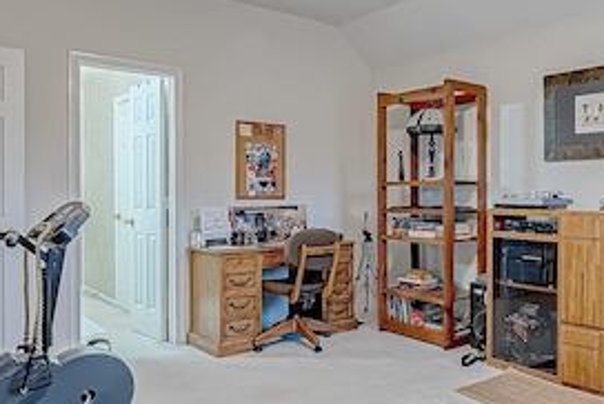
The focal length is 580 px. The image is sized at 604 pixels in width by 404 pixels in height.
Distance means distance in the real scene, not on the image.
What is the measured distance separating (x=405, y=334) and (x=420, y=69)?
2.40 m

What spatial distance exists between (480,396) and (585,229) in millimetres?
1181

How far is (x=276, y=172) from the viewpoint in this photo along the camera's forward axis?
17.8ft

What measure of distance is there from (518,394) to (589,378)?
44cm

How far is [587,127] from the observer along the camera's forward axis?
380 cm

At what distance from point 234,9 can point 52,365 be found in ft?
12.2

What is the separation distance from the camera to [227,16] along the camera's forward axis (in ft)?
16.9

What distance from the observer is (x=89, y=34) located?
4.66 meters

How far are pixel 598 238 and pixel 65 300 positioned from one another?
11.8 feet

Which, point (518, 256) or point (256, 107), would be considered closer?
point (518, 256)

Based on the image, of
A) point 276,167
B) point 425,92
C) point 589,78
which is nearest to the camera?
point 589,78

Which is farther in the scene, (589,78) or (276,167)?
(276,167)

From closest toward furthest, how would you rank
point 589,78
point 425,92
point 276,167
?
point 589,78, point 425,92, point 276,167

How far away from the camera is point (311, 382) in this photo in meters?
3.78

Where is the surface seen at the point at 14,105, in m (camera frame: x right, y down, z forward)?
(-1.75, -0.62, 4.29)

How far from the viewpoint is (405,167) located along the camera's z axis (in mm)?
5414

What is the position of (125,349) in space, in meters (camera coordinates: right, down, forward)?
(-1.27, 1.14, 4.94)

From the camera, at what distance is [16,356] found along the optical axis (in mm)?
2189

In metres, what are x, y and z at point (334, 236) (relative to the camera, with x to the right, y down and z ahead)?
(0.30, 0.27, 4.71)

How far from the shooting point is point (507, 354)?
3843mm

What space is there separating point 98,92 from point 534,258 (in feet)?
16.6

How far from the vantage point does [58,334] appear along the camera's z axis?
15.0 ft
